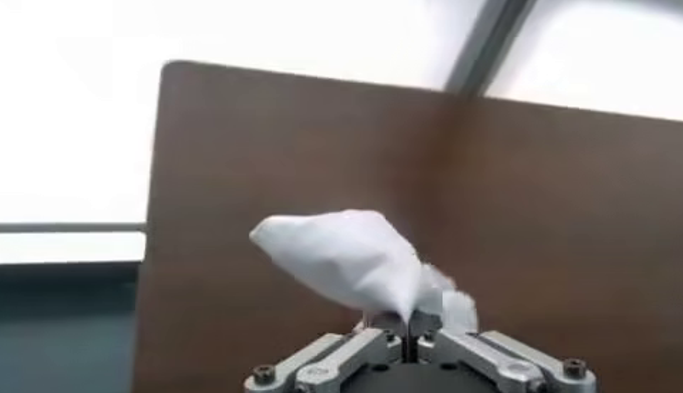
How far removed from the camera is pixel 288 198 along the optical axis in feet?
1.720

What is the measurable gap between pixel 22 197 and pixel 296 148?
2.253 feet

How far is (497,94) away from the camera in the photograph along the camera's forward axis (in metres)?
0.980

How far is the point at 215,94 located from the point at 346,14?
297 mm

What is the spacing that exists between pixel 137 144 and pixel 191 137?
411 millimetres

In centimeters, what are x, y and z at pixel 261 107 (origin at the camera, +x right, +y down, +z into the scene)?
(-10.0, -11.2, 61.0)

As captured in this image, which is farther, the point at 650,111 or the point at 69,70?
the point at 650,111

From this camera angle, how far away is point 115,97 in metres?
0.826

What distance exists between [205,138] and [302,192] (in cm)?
13.0

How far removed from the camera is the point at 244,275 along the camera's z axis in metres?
0.452

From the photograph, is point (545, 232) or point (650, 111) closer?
point (545, 232)

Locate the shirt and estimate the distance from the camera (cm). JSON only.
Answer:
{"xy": [350, 261], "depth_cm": 24.3}

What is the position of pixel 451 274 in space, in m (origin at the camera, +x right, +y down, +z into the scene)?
(0.121, 0.085, 0.503)

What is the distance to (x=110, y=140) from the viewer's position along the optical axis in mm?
889

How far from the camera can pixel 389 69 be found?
2.875ft

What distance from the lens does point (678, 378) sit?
1.551 ft

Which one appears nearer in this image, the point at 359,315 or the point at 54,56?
the point at 359,315

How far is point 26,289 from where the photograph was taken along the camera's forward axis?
1.113m
